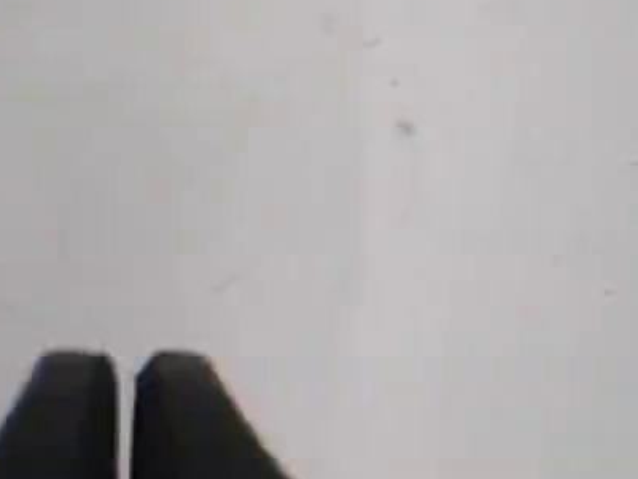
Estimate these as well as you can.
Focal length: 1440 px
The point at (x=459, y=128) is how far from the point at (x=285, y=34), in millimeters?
Roughly 32 millimeters in a straight line.

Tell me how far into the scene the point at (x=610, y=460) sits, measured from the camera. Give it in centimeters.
I'd estimate 25.1 centimeters.

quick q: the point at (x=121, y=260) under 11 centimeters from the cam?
No

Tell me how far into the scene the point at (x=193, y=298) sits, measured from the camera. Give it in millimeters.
About 234 millimeters from the camera.

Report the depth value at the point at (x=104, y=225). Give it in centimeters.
Maybe 22.9 centimeters.

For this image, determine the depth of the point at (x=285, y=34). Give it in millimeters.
Maybe 228 millimeters.

